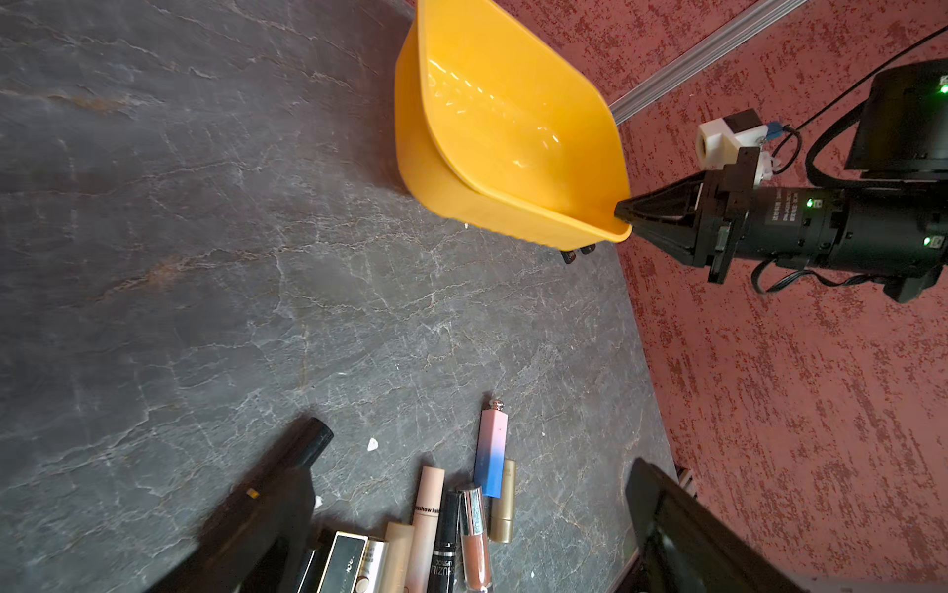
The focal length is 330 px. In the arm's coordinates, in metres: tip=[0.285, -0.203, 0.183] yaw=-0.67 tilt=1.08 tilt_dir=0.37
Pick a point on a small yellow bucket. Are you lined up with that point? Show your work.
Small yellow bucket: at (511, 161)
Where the gripper would land if lowered straight down: (283, 463)
Gap right in the image ≈ 0.135 m
Gap up in the image ≈ 0.253 m
Image right, in the arm's axes = (cos(yaw), sin(yaw)) = (cos(-0.67), sin(-0.67)) = (0.784, -0.621)
Image up, in the arm's axes = (-sin(yaw), cos(yaw)) = (0.621, 0.784)
Move = gap right × image right + gap up × image up = 0.135 × (0.784, -0.621) + 0.253 × (0.621, 0.784) = (0.263, 0.115) m
New position = tip + move = (0.285, -0.203) + (0.263, 0.115) = (0.548, -0.088) m
Length of the move = √(0.263² + 0.115²) = 0.287 m
Lined up (within 0.02 m)? 0.287 ≥ 0.02, so no
